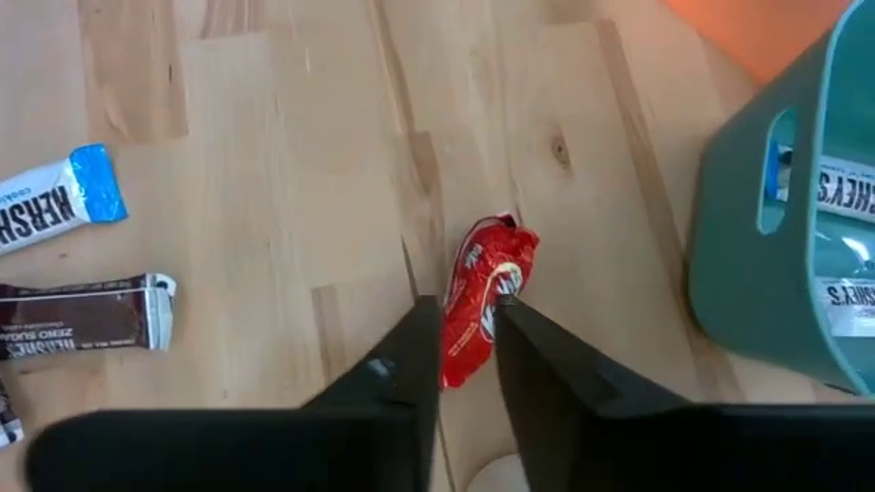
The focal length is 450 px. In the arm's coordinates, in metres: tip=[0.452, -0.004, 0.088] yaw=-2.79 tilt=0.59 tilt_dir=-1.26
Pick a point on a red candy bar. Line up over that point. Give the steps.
Red candy bar: pixel (496, 252)
Spot straight below the gripper: (457, 328)
Error right in the image ≈ 0.014 m
Error up in the image ≈ 0.028 m
Image right, in the arm's axes = (cos(yaw), sin(yaw)) = (cos(-2.79), sin(-2.79)) = (-0.939, -0.344)
Image up, in the arm's axes = (-sin(yaw), cos(yaw)) = (0.344, -0.939)
Move = error right × image right + error up × image up = 0.014 × (-0.939, -0.344) + 0.028 × (0.344, -0.939) = (-0.004, -0.031) m
Goal = tip + move = (0.452, -0.004) + (-0.004, -0.031) = (0.448, -0.035) m
Distance to move = √((-0.004)² + (-0.031)²) = 0.031 m
Already lined up (within 0.02 m)? 0.031 ≥ 0.02, so no
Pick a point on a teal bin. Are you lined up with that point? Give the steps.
Teal bin: pixel (770, 245)
Spot straight below the gripper: (457, 328)
Error right in the image ≈ 0.105 m
Error up in the image ≈ 0.028 m
Image right, in the arm's axes = (cos(yaw), sin(yaw)) = (cos(-2.79), sin(-2.79)) = (-0.939, -0.344)
Image up, in the arm's axes = (-sin(yaw), cos(yaw)) = (0.344, -0.939)
Move = error right × image right + error up × image up = 0.105 × (-0.939, -0.344) + 0.028 × (0.344, -0.939) = (-0.089, -0.062) m
Goal = tip + move = (0.452, -0.004) + (-0.089, -0.062) = (0.363, -0.066) m
Distance to move = √((-0.089)² + (-0.062)²) = 0.108 m
Lined up (within 0.02 m)? 0.108 ≥ 0.02, so no
